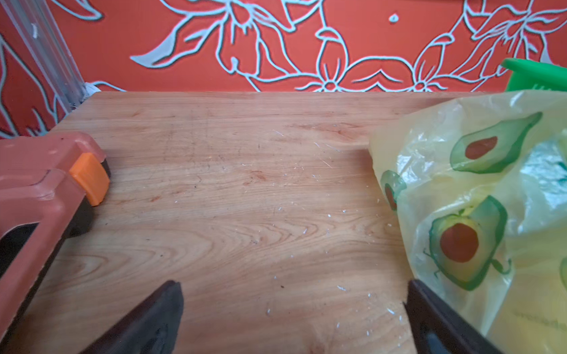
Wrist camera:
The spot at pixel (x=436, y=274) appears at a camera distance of seven inches.
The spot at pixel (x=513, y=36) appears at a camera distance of nineteen inches.
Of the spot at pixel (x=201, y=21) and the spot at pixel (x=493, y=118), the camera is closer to the spot at pixel (x=493, y=118).
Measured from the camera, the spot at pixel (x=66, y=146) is nine inches away.
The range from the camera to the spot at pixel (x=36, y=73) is fourteen inches.
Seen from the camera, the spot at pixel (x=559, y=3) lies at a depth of seventeen inches.
